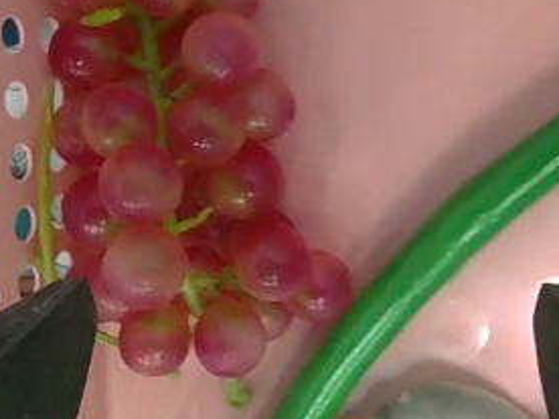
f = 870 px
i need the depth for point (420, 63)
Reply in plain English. 21.8 centimetres or so.
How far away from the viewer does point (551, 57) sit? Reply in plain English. It's about 20.9 centimetres away.
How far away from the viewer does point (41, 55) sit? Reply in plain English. Its depth is about 21.5 centimetres.
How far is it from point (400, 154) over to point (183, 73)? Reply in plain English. About 5.9 centimetres, straight-line.
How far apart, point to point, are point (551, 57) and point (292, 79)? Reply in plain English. Straight line: 6.6 centimetres.
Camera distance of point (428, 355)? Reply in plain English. Approximately 23.0 centimetres.
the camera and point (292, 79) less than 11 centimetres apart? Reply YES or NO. NO
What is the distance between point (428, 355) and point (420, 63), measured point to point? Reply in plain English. About 7.7 centimetres apart.
